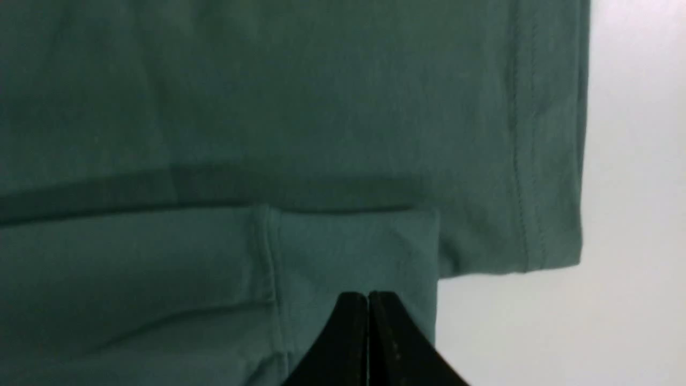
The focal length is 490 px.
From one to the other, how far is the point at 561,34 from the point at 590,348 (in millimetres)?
158

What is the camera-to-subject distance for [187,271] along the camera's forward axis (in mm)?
201

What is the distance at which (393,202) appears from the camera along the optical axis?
20.8 cm

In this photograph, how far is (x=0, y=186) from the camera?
0.604ft

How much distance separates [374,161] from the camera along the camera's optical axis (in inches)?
7.92

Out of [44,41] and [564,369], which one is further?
[564,369]

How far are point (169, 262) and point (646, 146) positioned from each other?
21.4 centimetres

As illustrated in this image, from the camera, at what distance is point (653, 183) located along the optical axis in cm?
22.7

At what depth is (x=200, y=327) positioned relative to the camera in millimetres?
208

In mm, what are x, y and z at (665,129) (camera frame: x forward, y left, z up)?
(219, -140, 33)

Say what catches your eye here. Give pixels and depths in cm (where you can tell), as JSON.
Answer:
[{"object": "hem", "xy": [541, 160], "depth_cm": 21.3}, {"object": "sleeve cuff", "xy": [348, 240]}]

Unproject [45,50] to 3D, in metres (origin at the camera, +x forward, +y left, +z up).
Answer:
(0.176, 0.111, 0.055)

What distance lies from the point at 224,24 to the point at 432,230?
117 mm

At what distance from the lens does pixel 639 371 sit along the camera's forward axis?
26.3 cm

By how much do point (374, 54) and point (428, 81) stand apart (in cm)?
2.4

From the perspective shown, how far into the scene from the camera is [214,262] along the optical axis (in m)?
0.20

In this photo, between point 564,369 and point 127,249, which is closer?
point 127,249
